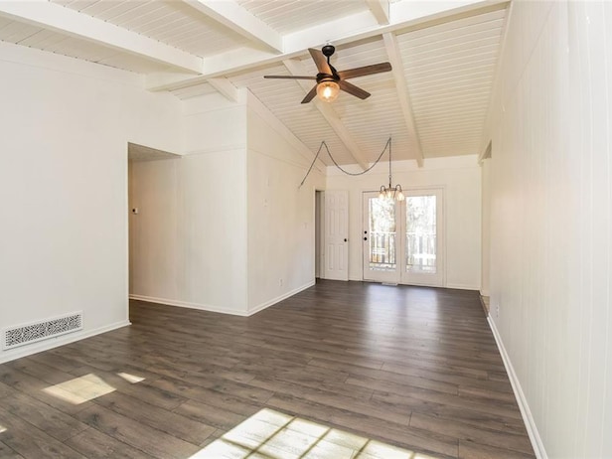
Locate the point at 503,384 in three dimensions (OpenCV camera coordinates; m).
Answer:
(1.70, 1.34, 2.82)

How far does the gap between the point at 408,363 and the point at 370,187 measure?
4.99m

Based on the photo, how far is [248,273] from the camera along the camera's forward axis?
4.96m

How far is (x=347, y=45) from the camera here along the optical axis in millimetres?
3936

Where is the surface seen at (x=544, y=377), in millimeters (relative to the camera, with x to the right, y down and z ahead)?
(1429, 883, 1968)

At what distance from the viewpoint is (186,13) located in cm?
334

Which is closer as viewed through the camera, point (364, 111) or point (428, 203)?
point (364, 111)

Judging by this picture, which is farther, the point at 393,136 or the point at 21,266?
the point at 393,136

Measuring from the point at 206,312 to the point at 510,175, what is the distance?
4.43 metres

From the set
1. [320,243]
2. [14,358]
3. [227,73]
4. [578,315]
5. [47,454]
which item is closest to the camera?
[578,315]

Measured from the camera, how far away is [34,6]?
9.58 feet

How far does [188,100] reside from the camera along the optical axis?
5.31m

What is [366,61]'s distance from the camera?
420cm

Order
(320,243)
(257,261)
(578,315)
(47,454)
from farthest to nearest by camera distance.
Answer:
(320,243) → (257,261) → (47,454) → (578,315)

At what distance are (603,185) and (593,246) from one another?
258 millimetres

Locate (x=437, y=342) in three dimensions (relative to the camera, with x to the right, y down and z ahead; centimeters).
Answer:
(154, 132, 383)

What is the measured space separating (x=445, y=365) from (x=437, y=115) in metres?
3.83

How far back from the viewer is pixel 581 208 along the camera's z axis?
1451mm

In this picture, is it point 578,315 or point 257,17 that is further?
point 257,17

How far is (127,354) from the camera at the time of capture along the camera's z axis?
3504 millimetres

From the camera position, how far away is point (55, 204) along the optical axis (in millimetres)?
3707

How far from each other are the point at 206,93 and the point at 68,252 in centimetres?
301

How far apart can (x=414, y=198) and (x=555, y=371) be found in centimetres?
583
